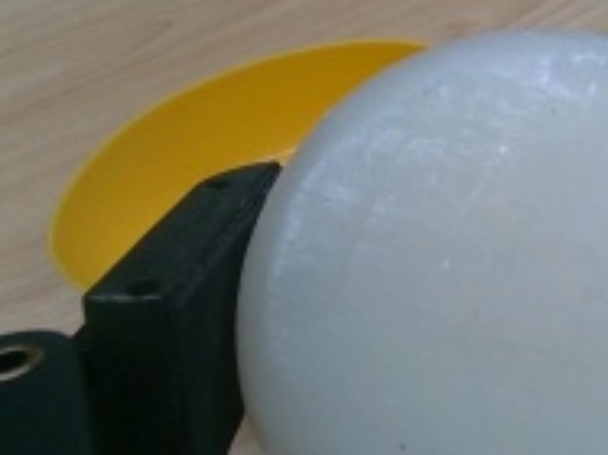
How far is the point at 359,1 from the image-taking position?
0.296 m

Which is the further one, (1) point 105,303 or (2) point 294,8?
(2) point 294,8

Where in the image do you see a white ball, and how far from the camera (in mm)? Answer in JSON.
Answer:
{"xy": [547, 300], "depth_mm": 66}

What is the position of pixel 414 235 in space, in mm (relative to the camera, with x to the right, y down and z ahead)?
(11, 1, 71)

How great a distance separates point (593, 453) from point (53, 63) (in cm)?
27.4

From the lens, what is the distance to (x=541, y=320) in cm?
6.6

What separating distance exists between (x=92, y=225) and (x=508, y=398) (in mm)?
151

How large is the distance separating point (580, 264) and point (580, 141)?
0.044 ft

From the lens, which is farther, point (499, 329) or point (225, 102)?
point (225, 102)

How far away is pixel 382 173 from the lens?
75mm

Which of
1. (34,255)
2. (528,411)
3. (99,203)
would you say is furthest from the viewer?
(34,255)

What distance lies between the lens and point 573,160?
0.069 meters

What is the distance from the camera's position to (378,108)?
7.8 centimetres

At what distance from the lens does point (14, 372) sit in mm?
70

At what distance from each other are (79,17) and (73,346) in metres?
0.260

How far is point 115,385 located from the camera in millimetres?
73

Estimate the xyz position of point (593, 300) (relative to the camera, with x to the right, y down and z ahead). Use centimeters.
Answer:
(2.8, 0.7, 6.5)

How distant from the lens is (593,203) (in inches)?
2.64

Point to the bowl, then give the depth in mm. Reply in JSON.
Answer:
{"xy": [206, 134], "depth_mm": 213}
